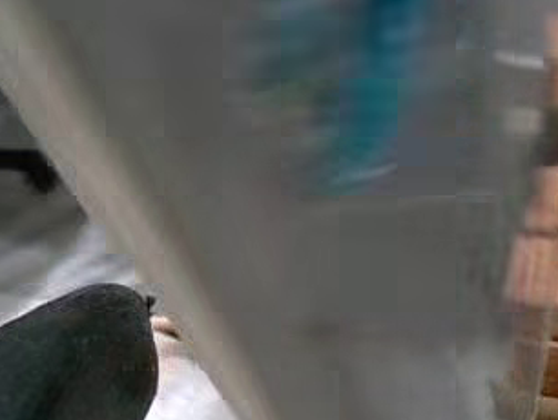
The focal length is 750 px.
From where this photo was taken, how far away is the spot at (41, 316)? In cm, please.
8.3
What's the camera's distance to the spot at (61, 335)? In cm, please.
7.9
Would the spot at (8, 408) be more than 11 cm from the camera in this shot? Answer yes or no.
no
